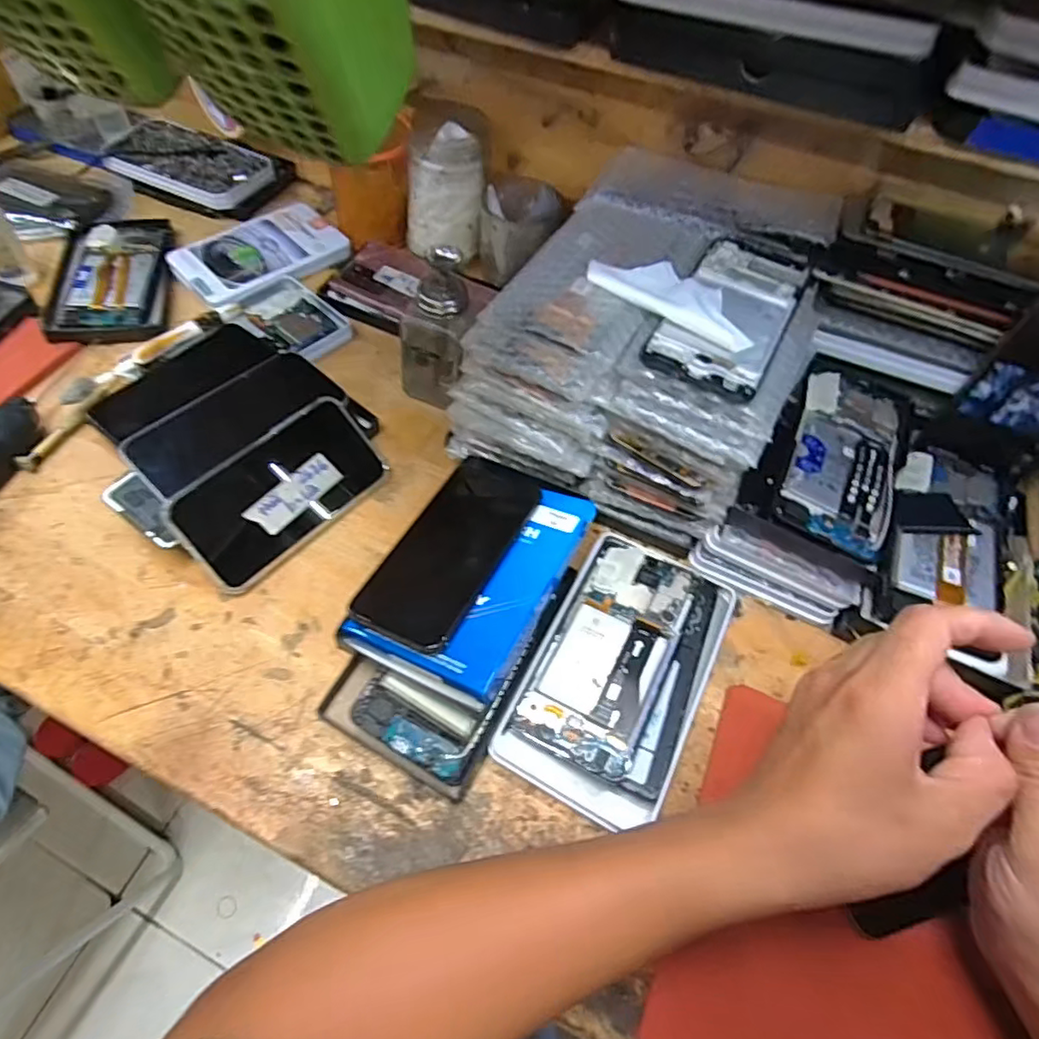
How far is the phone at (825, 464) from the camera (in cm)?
43.9
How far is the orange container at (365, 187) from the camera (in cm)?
57.9
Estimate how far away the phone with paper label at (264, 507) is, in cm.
43.8
